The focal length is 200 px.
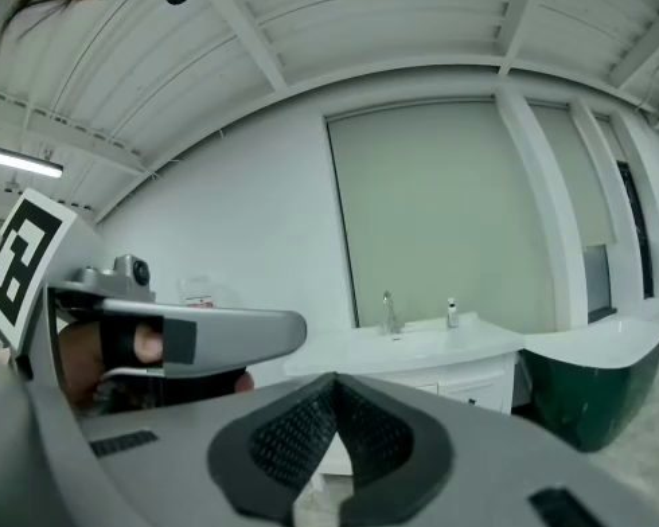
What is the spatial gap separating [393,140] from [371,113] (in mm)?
325

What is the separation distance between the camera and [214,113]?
1406mm

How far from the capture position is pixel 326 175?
1278mm

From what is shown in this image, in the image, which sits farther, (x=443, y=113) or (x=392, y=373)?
(x=443, y=113)

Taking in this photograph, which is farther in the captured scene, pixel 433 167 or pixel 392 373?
pixel 433 167

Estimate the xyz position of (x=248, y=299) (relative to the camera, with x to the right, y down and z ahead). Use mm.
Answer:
(-556, 237, 1329)

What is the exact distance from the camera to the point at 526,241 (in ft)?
3.42

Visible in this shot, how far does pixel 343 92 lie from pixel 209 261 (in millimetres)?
1648

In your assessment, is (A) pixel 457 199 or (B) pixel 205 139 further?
(B) pixel 205 139

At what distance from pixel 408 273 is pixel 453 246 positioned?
0.35 m

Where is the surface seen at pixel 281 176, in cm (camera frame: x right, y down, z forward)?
(-33.4, -60.3, 135.6)

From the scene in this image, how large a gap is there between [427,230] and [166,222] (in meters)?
2.21

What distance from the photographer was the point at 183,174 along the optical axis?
1.64m

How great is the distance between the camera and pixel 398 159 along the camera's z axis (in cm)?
133.0

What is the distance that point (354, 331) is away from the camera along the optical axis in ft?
3.71

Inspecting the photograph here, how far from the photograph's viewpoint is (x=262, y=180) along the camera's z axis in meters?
1.39

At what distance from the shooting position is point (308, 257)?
1250 mm

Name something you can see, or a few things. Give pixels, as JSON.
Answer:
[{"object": "vanity", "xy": [432, 344]}]
